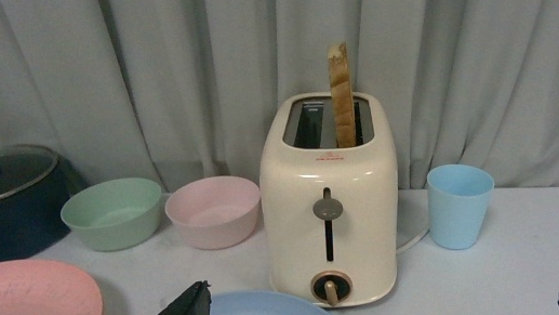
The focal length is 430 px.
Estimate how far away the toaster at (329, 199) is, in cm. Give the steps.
Actual size ~ 12.2 cm
Edge pixels: (262, 199), (397, 199)
Size in pixels = 397 - 262 = 135 px
Distance from the camera = focal length * actual size / size in pixels = 430 * 12.2 / 135 = 38.9 cm
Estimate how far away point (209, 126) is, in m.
0.562
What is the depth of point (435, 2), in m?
0.490
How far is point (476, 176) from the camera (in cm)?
51.2
